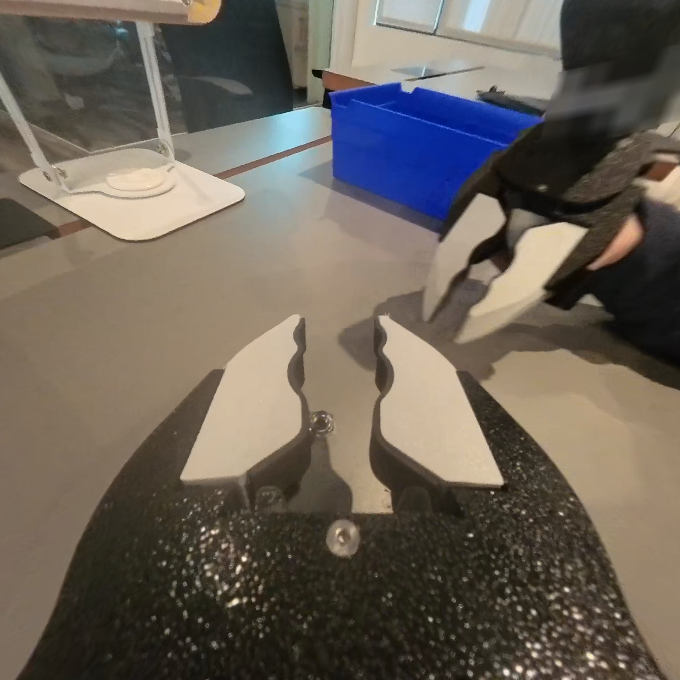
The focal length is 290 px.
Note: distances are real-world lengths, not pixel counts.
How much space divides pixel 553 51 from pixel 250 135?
3.902m

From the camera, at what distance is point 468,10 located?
281.2 cm

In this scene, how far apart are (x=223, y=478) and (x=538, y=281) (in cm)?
18.6

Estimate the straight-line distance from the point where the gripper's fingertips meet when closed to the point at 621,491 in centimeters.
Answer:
21.2

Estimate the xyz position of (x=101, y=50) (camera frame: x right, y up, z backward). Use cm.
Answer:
(-183.3, 223.2, -219.6)

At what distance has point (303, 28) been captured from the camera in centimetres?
318.4

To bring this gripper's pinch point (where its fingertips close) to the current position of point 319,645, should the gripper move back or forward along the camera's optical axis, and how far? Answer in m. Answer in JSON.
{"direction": "back", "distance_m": 0.105}

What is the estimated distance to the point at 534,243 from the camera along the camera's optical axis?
171 mm

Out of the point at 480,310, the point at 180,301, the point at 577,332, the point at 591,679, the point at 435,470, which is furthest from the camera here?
the point at 577,332

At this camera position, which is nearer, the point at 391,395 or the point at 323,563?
the point at 323,563

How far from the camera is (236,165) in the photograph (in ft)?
1.446

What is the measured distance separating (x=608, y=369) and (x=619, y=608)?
0.281m

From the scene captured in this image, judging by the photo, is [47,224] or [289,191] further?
[289,191]

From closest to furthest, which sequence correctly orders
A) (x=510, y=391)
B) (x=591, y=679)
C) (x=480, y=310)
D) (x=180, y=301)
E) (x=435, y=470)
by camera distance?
(x=591, y=679) → (x=435, y=470) → (x=480, y=310) → (x=510, y=391) → (x=180, y=301)

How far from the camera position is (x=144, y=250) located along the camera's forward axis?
0.283 meters

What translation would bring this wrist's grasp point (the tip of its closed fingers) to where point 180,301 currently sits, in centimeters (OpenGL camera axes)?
(-13.8, 2.4, -10.1)

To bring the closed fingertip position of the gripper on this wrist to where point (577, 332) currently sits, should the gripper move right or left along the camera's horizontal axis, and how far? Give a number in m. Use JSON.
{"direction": "right", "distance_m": 0.232}

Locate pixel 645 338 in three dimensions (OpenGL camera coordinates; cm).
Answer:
(27.6, 0.2, -25.9)

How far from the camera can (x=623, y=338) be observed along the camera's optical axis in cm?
28.1

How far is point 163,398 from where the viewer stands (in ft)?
0.616

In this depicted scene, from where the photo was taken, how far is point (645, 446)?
20.6cm

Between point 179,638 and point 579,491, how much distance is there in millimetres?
230

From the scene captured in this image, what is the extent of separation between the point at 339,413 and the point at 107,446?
5.45 inches

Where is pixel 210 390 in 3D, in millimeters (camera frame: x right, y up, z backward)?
(-39, -15, -85)

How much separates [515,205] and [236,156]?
17.50 inches

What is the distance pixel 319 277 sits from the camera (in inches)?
11.37

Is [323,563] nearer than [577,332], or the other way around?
[323,563]
